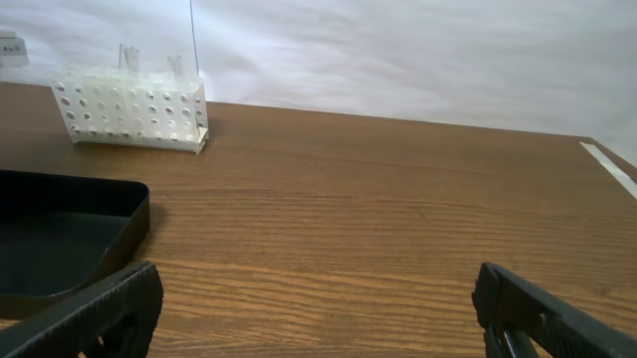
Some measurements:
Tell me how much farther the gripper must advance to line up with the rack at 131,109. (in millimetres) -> 343 mm.
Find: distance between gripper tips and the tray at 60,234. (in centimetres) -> 33.0 cm.
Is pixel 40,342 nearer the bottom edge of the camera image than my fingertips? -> Yes.
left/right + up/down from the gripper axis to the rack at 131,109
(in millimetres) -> 250 mm left; 45 mm down.
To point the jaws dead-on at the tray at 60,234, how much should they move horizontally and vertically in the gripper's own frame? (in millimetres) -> 253 mm left; 120 mm down.
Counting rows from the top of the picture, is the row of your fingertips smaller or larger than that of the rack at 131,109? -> Larger.
